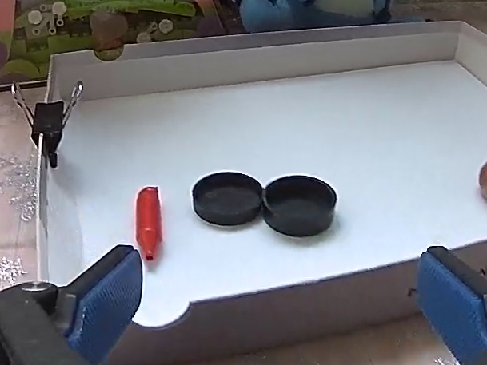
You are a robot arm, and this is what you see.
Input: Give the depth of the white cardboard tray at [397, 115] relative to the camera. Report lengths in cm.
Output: Around 37.0 cm.
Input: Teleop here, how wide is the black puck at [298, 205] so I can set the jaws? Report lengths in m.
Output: Just about 0.033 m.
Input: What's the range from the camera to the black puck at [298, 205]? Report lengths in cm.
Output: Its depth is about 27.5 cm.
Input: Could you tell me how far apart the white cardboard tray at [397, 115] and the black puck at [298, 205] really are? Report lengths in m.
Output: roughly 0.122 m
